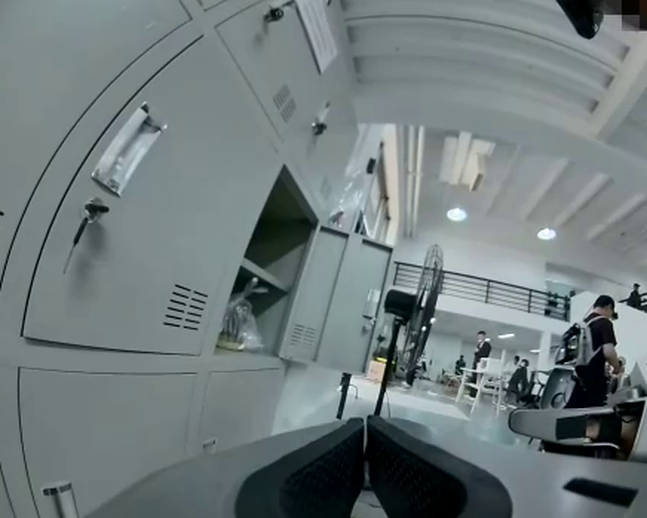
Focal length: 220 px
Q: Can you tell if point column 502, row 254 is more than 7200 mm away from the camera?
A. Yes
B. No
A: B. No
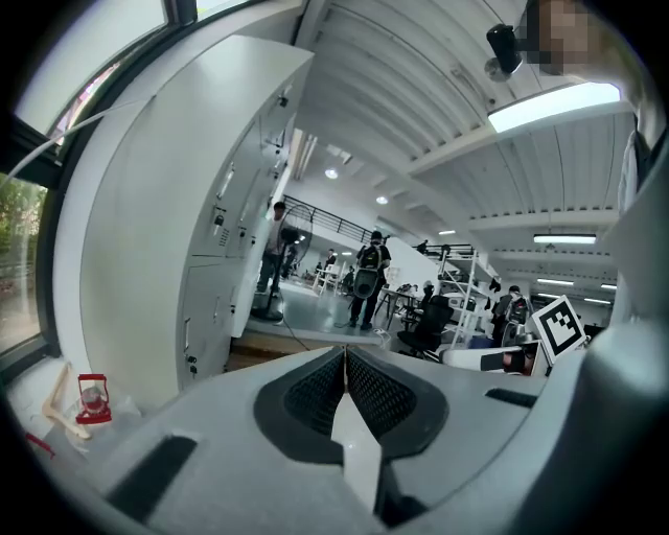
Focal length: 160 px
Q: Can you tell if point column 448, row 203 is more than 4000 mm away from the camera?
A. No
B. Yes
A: A. No
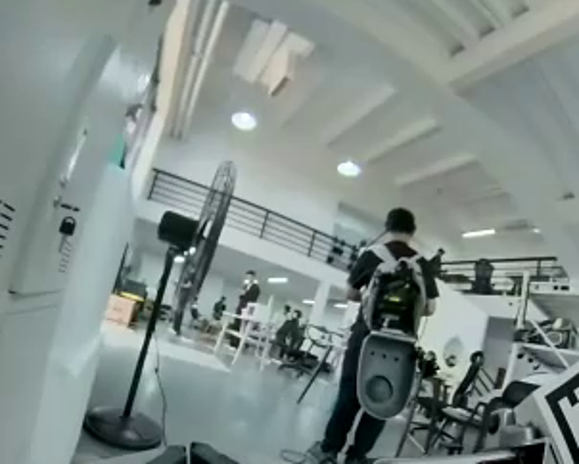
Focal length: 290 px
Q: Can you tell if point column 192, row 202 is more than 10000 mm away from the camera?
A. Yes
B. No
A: B. No
